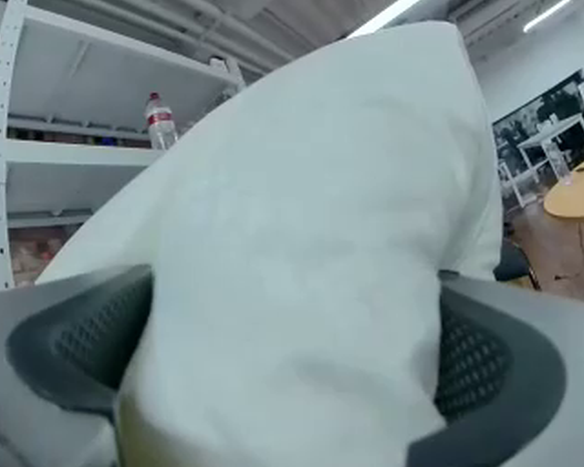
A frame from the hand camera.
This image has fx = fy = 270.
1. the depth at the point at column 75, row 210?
approximately 94.4 centimetres
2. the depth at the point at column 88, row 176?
approximately 64.4 centimetres
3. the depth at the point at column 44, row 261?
approximately 88.2 centimetres
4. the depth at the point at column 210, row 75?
approximately 99.7 centimetres
